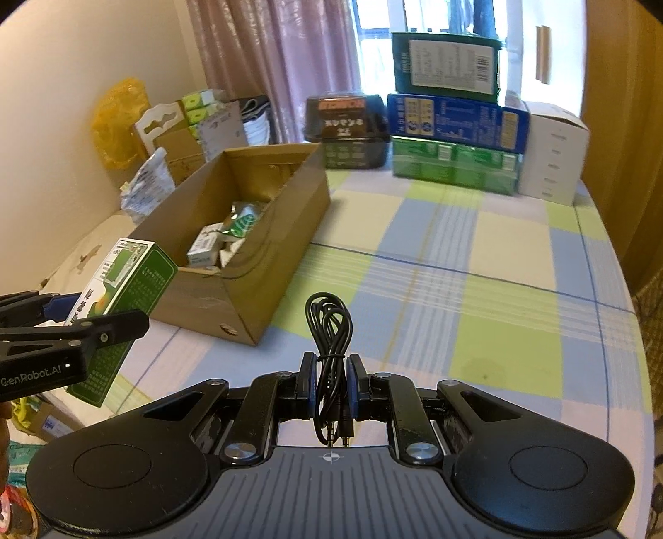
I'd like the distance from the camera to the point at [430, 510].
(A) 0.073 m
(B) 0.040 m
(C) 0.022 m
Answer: B
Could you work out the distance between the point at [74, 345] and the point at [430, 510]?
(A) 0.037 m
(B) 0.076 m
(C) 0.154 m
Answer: C
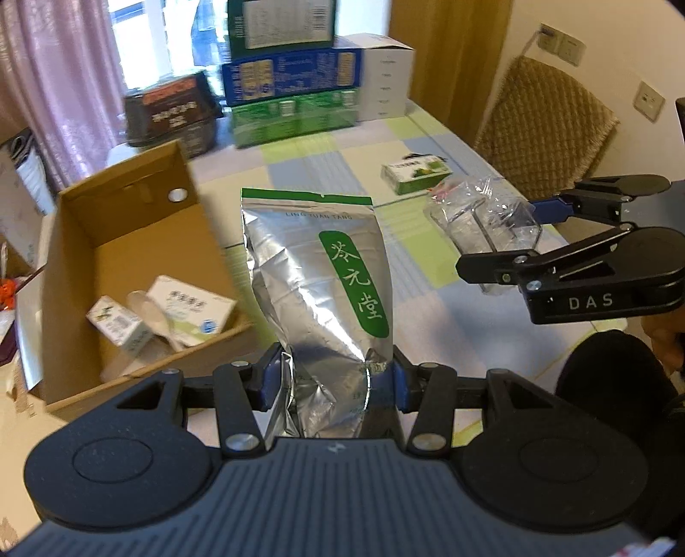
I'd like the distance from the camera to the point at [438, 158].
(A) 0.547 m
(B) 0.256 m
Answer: A
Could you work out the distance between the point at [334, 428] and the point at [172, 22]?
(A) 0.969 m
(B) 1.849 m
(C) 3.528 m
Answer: B
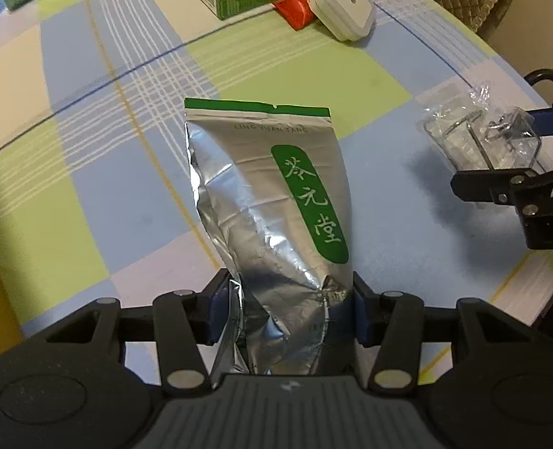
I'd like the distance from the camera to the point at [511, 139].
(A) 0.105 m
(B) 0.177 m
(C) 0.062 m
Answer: B
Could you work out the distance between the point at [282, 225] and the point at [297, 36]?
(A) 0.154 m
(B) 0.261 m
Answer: B
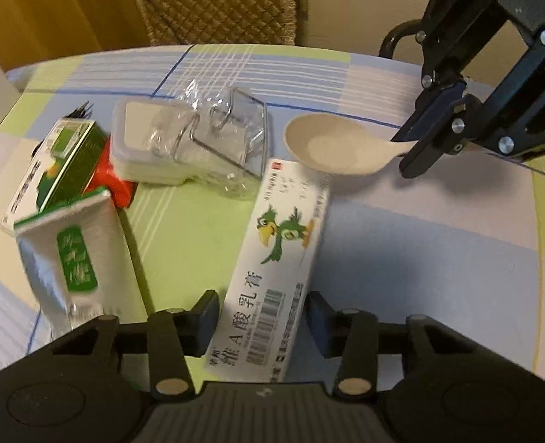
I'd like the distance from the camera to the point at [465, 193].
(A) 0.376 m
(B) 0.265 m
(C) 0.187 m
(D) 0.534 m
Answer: C
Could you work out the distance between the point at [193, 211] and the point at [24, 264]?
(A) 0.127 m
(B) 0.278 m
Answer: A
